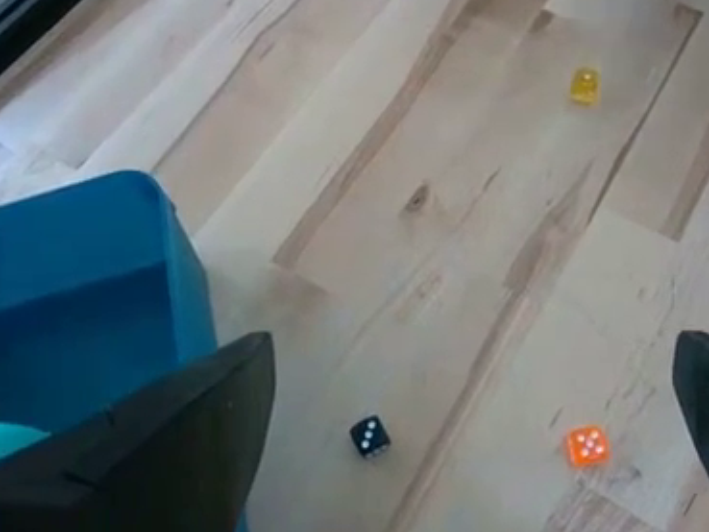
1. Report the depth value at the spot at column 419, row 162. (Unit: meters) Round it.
~0.34 m.
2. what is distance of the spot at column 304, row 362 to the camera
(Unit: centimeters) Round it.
~30 cm.
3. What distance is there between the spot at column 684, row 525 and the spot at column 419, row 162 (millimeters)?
~213 mm.
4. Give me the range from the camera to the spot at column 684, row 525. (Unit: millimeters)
~246 mm.
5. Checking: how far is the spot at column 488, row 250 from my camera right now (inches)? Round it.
~12 in.
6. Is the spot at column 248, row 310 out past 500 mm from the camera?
No.
